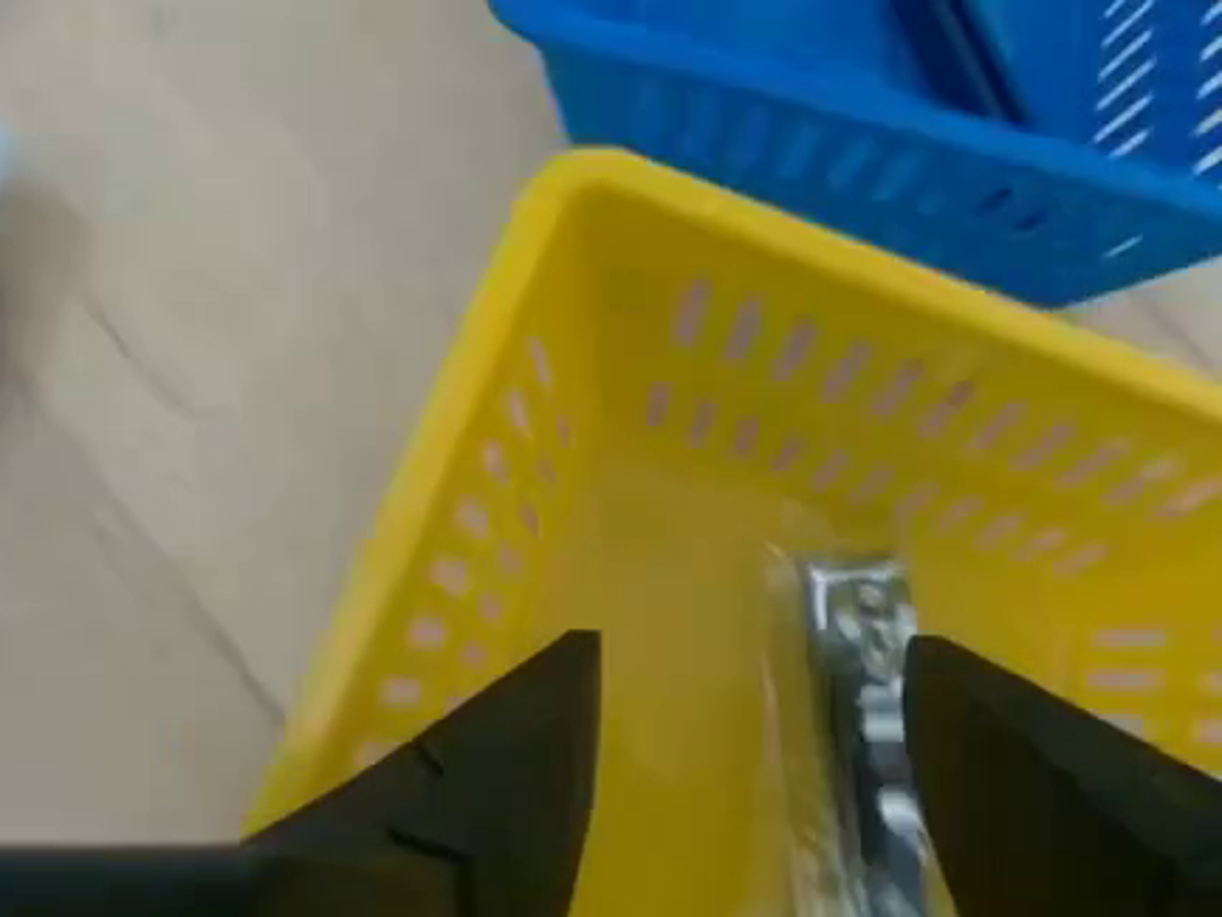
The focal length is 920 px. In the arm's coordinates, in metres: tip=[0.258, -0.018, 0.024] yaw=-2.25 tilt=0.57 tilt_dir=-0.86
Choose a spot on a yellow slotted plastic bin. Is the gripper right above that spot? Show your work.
Yellow slotted plastic bin: at (732, 390)
Where the gripper would land: (722, 675)
Error right in the image ~ -0.002 m
Error up in the image ~ 0.038 m
Image right, in the arm's axes = (cos(yaw), sin(yaw)) = (cos(-2.25), sin(-2.25)) = (-0.628, -0.778)
Image up, in the arm's axes = (-sin(yaw), cos(yaw)) = (0.778, -0.628)
Move = error right * image right + error up * image up = -0.002 * (-0.628, -0.778) + 0.038 * (0.778, -0.628) = (0.031, -0.022) m
Goal = tip + move = (0.258, -0.018) + (0.031, -0.022) = (0.289, -0.040) m
Distance to move = sqrt(0.031**2 + (-0.022)**2) = 0.038 m
Lined up (within 0.02 m)? 0.038 >= 0.02, so no
